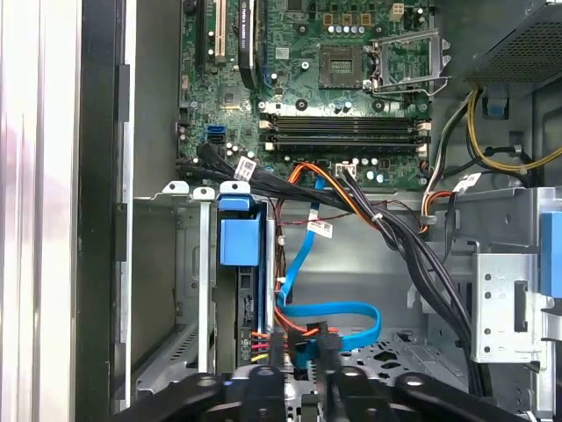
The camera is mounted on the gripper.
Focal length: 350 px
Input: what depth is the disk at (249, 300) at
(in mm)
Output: About 205 millimeters.
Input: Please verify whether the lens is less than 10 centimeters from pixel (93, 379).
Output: No.
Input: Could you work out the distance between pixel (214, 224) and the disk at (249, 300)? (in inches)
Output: About 2.0 inches.
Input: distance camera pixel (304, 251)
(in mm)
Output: About 288 millimeters.
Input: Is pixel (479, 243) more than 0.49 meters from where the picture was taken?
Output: No.
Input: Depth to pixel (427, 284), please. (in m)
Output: About 0.234 meters.
